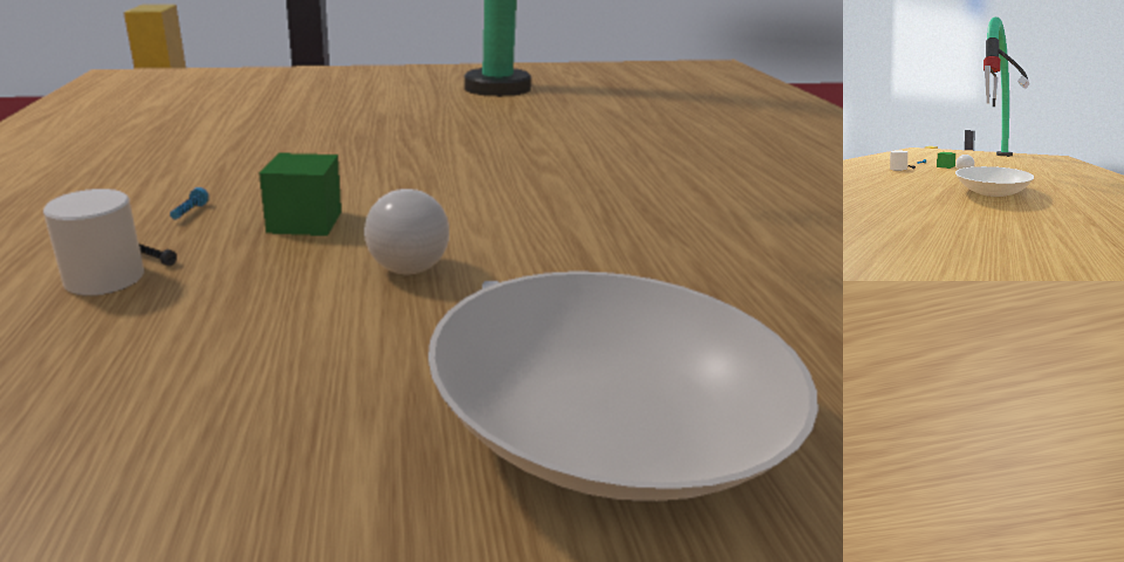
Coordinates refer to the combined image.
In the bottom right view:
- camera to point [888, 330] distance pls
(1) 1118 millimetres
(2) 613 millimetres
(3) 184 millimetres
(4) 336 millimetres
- (4)
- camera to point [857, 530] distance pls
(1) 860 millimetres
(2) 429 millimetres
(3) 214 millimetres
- (2)
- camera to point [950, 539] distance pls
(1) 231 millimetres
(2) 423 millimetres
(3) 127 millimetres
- (2)
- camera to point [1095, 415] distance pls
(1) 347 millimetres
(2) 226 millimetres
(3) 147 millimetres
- (1)
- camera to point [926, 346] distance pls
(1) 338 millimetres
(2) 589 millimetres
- (1)
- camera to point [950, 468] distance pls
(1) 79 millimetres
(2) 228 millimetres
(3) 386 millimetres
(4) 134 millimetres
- (3)
